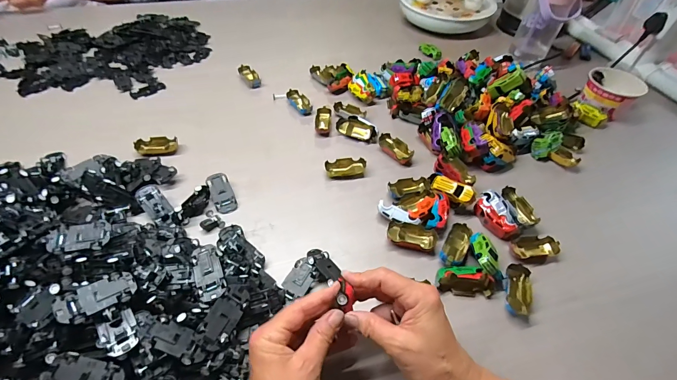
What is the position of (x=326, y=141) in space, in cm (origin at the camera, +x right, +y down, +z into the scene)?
(-2.2, -8.5, 58.5)

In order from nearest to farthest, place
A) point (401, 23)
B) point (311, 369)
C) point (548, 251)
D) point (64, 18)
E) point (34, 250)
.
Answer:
1. point (311, 369)
2. point (34, 250)
3. point (548, 251)
4. point (401, 23)
5. point (64, 18)

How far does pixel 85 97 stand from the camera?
63.5cm

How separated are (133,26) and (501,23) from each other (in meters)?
0.93

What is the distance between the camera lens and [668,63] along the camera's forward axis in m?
0.74

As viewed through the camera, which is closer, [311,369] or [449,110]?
[311,369]

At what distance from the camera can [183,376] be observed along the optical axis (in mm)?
314

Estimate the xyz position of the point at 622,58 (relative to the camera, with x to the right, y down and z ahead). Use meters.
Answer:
(0.649, -0.300, 0.759)

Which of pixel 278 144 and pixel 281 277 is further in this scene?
pixel 278 144

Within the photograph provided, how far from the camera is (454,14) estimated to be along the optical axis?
0.86 meters

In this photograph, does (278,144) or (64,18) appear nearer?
(278,144)

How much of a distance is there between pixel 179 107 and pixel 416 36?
1.978 feet

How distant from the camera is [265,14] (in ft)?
3.12

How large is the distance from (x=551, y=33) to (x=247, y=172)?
0.71 m

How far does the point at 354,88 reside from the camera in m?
0.66

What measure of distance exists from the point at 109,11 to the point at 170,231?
3.425 feet

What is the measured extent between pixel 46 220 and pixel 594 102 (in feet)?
2.94

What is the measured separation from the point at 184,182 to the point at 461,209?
0.42m

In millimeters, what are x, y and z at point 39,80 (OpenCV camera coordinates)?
(-584, -213, 649)

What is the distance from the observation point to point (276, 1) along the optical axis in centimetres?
105.9

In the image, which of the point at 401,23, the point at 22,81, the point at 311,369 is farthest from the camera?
the point at 401,23

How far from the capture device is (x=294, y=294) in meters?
0.39

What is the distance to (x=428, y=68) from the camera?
0.63m
